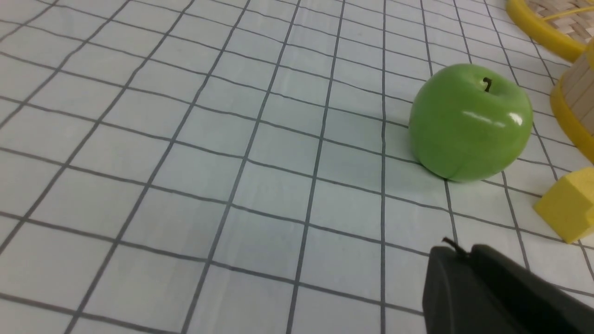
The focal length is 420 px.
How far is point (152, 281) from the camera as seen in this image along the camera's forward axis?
7.97 inches

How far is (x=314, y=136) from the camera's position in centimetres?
29.9

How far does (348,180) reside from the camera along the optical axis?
10.94 inches

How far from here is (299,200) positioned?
257 millimetres

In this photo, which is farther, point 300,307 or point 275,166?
point 275,166

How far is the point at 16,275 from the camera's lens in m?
0.190

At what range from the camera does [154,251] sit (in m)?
0.213

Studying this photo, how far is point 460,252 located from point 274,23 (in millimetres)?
332

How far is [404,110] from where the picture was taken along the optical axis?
1.141 feet

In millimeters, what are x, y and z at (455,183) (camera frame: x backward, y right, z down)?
(-300, 112, 8)

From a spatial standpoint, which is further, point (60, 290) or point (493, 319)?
point (60, 290)

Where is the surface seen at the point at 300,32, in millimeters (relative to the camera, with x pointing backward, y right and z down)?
(-394, 0, -132)

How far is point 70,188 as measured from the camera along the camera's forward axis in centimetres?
22.7

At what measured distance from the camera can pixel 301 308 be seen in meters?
0.210

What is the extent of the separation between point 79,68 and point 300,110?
0.157 metres

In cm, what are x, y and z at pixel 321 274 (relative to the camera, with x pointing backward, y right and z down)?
(-22.5, 1.2, 5.5)

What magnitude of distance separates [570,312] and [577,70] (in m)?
0.386

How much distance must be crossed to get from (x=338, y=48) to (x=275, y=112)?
0.123 meters

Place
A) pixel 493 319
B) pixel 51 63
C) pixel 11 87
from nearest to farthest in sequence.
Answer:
pixel 493 319 < pixel 11 87 < pixel 51 63

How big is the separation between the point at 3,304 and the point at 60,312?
0.079 feet

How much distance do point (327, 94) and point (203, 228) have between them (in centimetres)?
16.3

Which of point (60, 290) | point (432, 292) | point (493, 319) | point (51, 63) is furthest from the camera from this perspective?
point (51, 63)

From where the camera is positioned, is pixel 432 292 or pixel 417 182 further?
pixel 417 182
